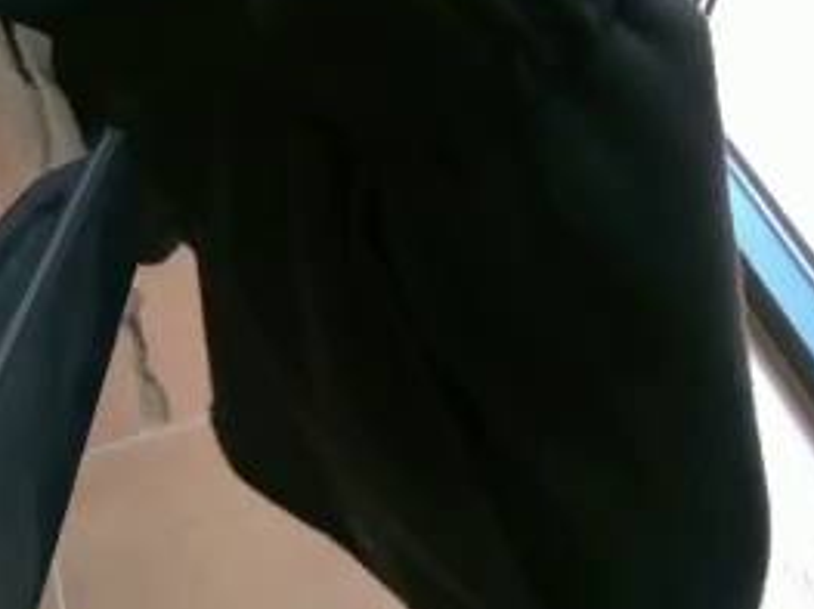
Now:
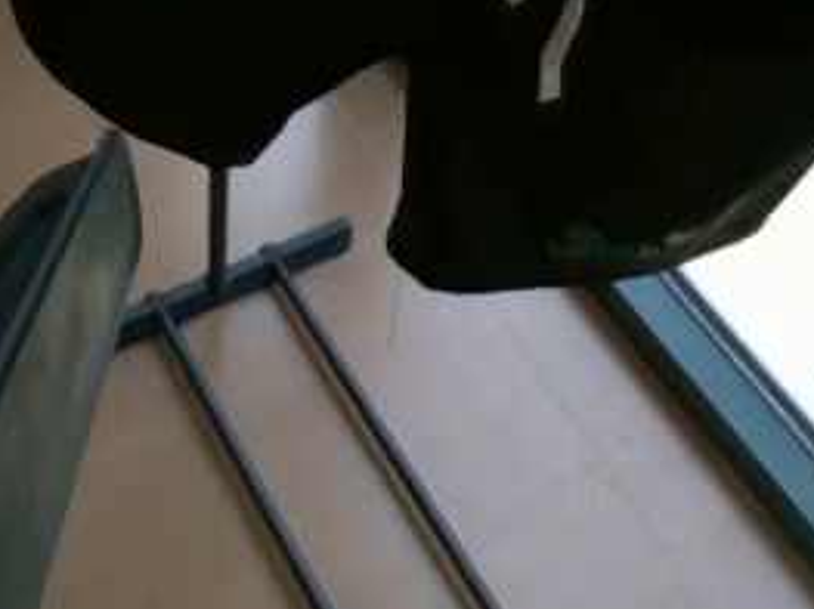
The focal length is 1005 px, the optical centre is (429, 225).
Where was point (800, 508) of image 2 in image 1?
out of view
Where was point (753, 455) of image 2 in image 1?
out of view
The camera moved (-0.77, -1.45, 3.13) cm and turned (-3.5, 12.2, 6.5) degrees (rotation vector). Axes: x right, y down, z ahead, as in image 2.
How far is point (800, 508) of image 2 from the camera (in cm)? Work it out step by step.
In image 1: out of view, so can't triangulate
Depth by eye ≈ 123.3 cm
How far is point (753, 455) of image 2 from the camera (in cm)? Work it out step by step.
In image 1: out of view, so can't triangulate
Depth by eye ≈ 127.0 cm
